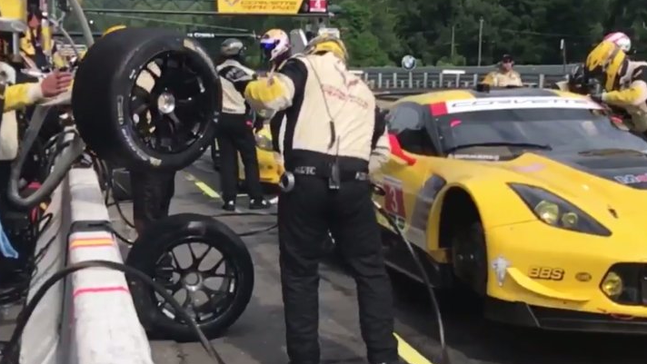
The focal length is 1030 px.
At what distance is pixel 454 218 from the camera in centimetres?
606

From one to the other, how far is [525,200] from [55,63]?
8.67 metres

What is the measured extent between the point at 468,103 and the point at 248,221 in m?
4.14

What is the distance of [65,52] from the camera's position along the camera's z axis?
1570cm

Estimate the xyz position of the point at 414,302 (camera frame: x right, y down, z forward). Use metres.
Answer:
(0.61, 0.81, 6.86)

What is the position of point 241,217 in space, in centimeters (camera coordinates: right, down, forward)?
(-87, 38, 1087)

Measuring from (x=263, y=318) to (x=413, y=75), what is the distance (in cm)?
3638

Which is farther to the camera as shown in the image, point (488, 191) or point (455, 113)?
point (455, 113)

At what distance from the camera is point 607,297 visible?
5.11 meters

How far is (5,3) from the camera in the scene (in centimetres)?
1045

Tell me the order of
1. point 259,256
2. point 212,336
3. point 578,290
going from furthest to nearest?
point 259,256 → point 212,336 → point 578,290

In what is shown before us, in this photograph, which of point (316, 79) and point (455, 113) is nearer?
point (316, 79)

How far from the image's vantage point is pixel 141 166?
17.1 ft

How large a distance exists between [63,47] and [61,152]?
33.3ft

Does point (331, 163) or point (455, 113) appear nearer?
point (331, 163)

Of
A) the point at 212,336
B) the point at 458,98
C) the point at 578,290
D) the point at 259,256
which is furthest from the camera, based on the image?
the point at 259,256

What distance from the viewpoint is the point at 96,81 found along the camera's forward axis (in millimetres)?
5075

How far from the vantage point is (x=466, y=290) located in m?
6.41

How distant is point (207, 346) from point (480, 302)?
3.19 m

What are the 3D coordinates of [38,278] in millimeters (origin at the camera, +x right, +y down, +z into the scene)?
(-1672, 565, 6025)

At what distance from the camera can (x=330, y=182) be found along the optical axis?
16.8 ft

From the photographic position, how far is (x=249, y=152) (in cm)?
1159

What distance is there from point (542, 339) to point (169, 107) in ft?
8.30
